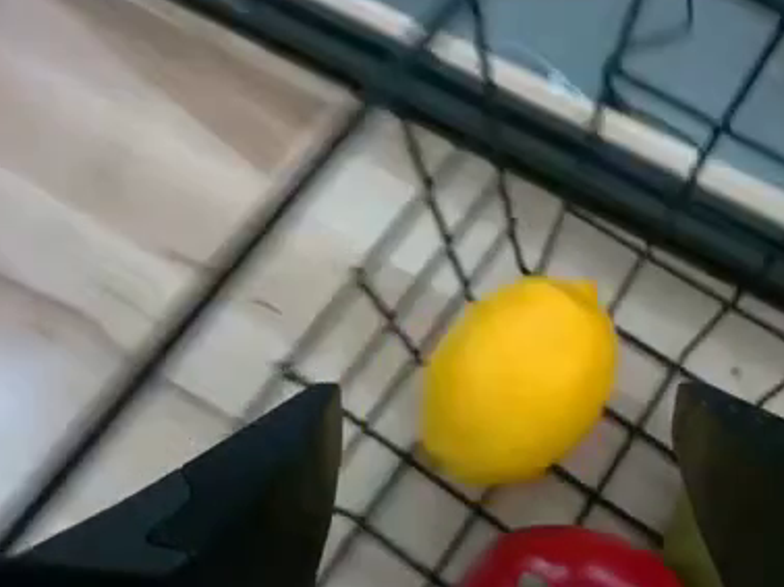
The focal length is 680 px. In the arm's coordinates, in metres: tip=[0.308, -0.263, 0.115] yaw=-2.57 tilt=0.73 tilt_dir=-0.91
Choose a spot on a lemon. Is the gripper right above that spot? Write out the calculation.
Lemon: at (517, 378)
Spot straight below the gripper: (524, 479)
Error right in the picture ≈ -0.001 m
Error up in the picture ≈ 0.024 m
Picture right, in the arm's axes = (cos(yaw), sin(yaw)) = (cos(-2.57), sin(-2.57)) = (-0.841, -0.541)
Picture up, in the arm's axes = (-sin(yaw), cos(yaw)) = (0.541, -0.841)
Move = error right × picture right + error up × picture up = -0.001 × (-0.841, -0.541) + 0.024 × (0.541, -0.841) = (0.014, -0.020) m
Goal = tip + move = (0.308, -0.263) + (0.014, -0.020) = (0.322, -0.283) m
Distance to move = √(0.014² + (-0.020)²) = 0.024 m
Lined up (within 0.02 m)? 0.024 ≥ 0.02, so no
